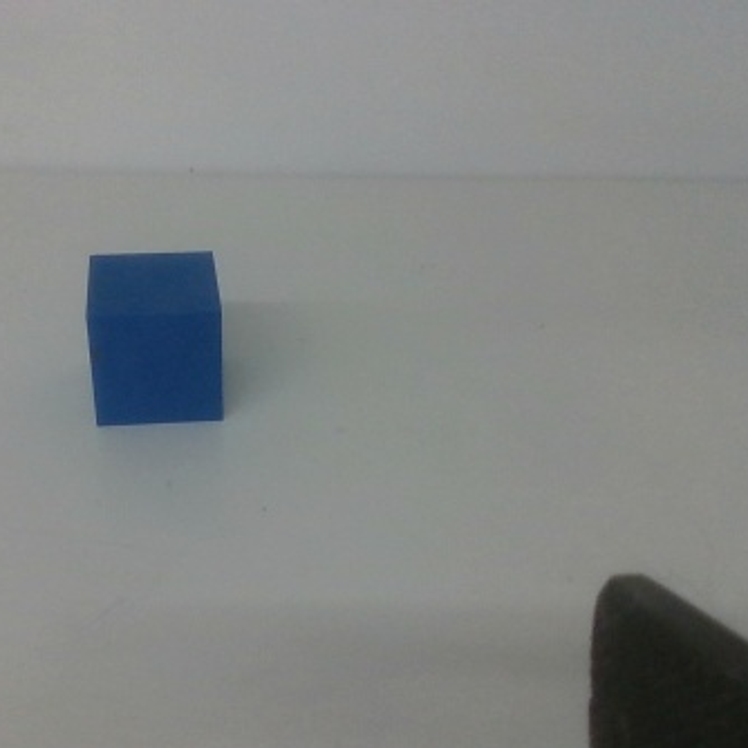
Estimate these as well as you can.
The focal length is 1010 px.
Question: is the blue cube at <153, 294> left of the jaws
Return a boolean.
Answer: True

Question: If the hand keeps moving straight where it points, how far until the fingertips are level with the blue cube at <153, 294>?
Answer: Something like 10.7 inches.

